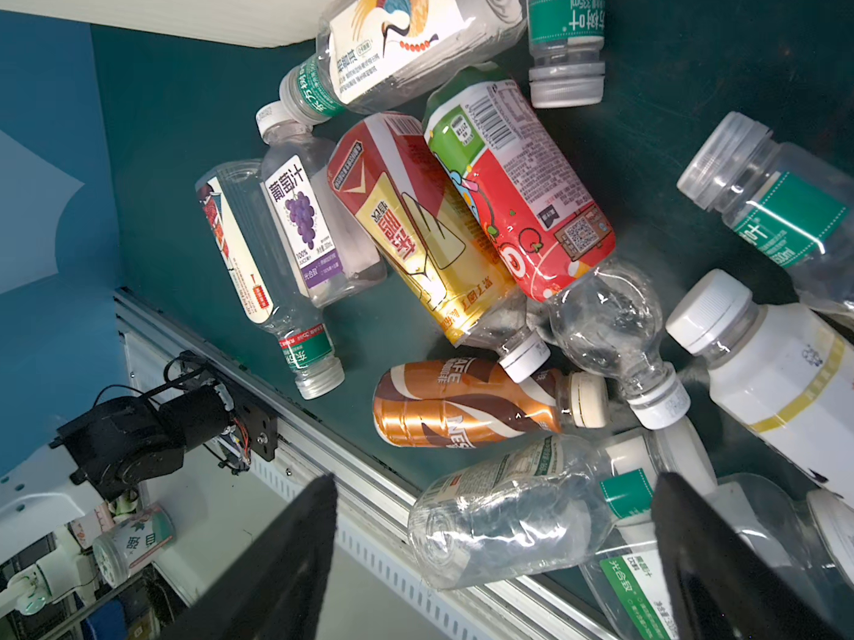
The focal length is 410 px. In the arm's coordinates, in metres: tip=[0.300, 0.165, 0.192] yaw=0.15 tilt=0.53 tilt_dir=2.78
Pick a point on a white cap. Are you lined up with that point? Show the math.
White cap: at (719, 297)
Spot straight below the gripper: (608, 324)
Error right in the image ≈ 0.049 m
Error up in the image ≈ 0.021 m
Image right, in the arm's axes = (cos(yaw), sin(yaw)) = (cos(0.15), sin(0.15)) = (0.989, 0.149)
Image up, in the arm's axes = (-sin(yaw), cos(yaw)) = (-0.149, 0.989)
Move = error right × image right + error up × image up = 0.049 × (0.989, 0.149) + 0.021 × (-0.149, 0.989) = (0.045, 0.028) m
Goal = tip + move = (0.300, 0.165) + (0.045, 0.028) = (0.345, 0.193) m
Length of the move = √(0.045² + 0.028²) = 0.053 m
Lined up (within 0.02 m)? 0.053 ≥ 0.02, so no
